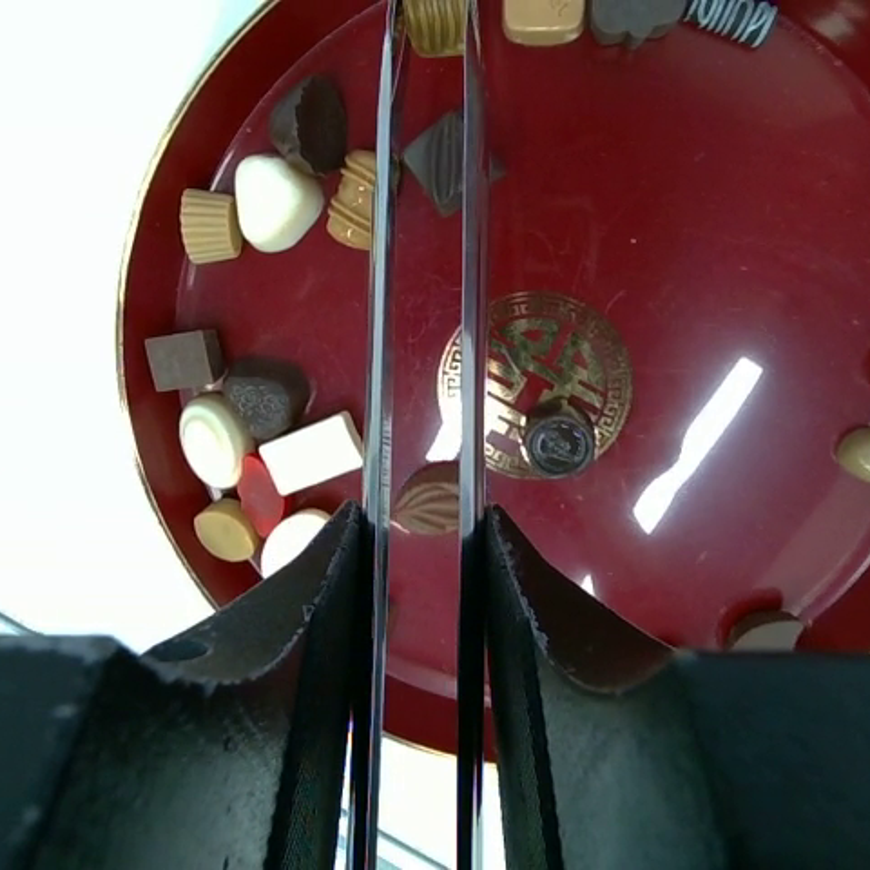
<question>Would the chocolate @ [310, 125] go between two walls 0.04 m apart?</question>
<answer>Yes.</answer>
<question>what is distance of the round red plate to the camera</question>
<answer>Its depth is about 0.234 m.</answer>
